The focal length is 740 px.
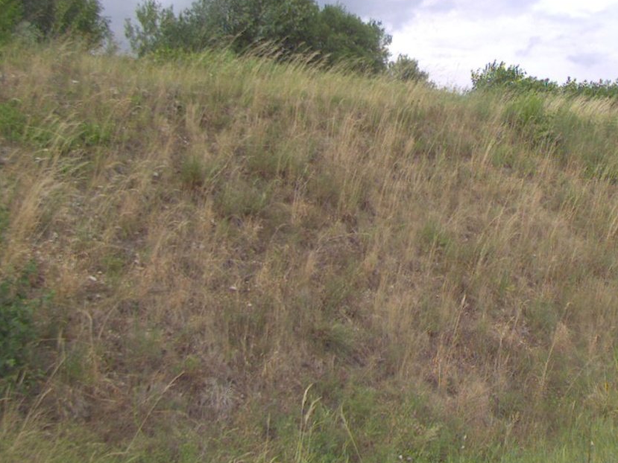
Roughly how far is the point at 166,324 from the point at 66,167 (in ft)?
6.86

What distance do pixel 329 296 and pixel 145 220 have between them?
186 centimetres

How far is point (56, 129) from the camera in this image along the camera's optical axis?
7.75 m

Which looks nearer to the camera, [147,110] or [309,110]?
[147,110]

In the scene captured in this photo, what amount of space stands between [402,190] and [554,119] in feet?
19.6

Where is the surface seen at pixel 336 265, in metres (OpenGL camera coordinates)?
(0.30, -0.33, -7.61)

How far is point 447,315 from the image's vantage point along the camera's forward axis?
7616 millimetres

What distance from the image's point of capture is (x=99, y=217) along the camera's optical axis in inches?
280

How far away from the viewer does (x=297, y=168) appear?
8912mm

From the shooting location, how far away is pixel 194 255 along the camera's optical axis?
23.3 ft

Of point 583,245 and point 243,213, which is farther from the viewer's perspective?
point 583,245

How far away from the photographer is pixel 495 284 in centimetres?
847

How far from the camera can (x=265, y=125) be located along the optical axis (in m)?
9.60

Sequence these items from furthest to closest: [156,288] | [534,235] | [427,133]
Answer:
1. [427,133]
2. [534,235]
3. [156,288]

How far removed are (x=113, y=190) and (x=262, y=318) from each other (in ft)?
6.47

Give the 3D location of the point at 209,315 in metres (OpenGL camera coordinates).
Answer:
(-0.82, -0.69, -6.46)

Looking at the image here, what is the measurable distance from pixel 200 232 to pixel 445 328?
259cm

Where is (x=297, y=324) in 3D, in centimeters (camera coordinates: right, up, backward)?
(-8, -81, -677)

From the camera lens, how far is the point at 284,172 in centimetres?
879

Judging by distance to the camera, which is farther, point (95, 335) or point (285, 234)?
point (285, 234)

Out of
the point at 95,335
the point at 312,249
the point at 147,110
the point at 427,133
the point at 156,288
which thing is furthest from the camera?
the point at 427,133

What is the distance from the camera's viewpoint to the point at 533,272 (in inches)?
359

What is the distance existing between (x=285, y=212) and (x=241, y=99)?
2.59m
